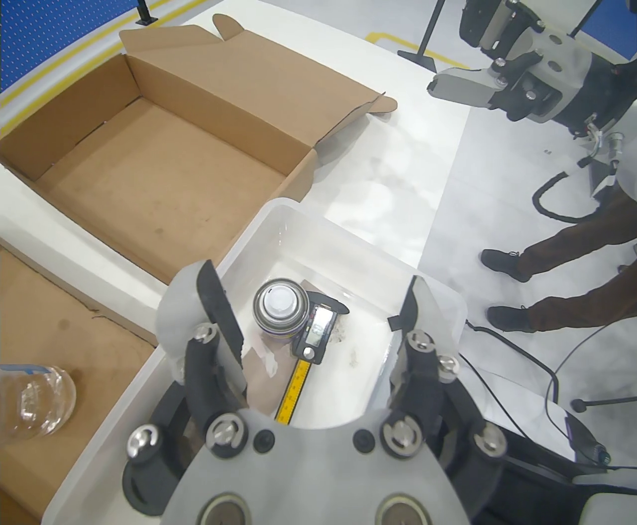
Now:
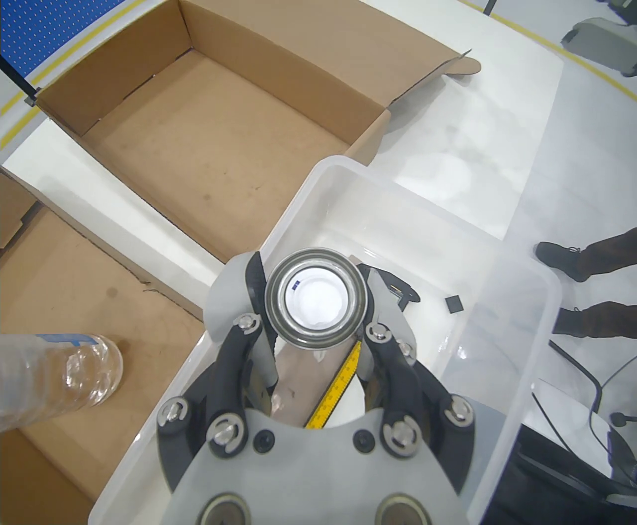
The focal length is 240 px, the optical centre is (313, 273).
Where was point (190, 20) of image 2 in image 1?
[138, 72]
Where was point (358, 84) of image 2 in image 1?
[285, 129]
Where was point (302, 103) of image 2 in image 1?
[243, 144]
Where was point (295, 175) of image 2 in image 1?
[239, 205]
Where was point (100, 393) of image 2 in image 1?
[53, 422]
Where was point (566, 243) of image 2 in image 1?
[505, 249]
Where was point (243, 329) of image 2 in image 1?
moved
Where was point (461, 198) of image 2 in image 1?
[385, 217]
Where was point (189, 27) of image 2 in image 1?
[138, 78]
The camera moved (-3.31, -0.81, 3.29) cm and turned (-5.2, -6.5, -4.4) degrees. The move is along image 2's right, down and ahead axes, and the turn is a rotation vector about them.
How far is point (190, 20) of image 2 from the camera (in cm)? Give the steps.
Same point in image 1: (138, 72)
Lens distortion: too large to triangulate
Depth by eye: about 28.4 cm
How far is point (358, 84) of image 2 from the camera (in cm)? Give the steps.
Same point in image 1: (285, 129)
Lens distortion: too large to triangulate
Depth by eye: about 23.5 cm
